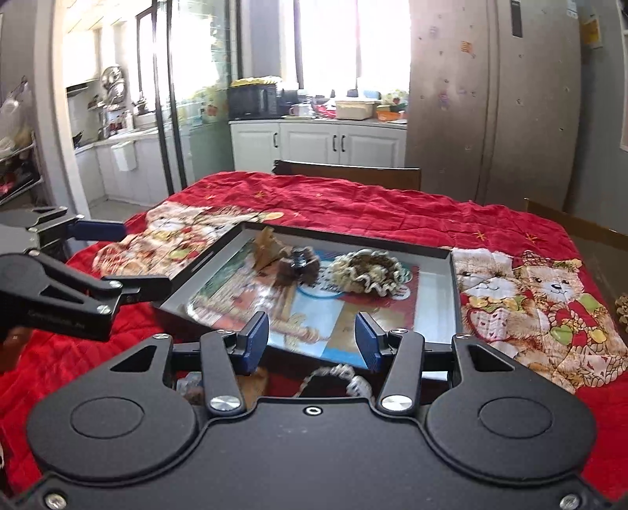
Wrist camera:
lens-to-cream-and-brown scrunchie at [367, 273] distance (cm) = 34.1
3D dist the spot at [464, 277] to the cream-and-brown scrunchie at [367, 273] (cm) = 15.0
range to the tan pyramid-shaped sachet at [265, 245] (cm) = 38.2
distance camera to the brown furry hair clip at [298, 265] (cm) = 35.6
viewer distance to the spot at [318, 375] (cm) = 22.3
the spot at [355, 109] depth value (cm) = 175.6
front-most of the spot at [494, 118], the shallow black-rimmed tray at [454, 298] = shallow black-rimmed tray at [454, 298]
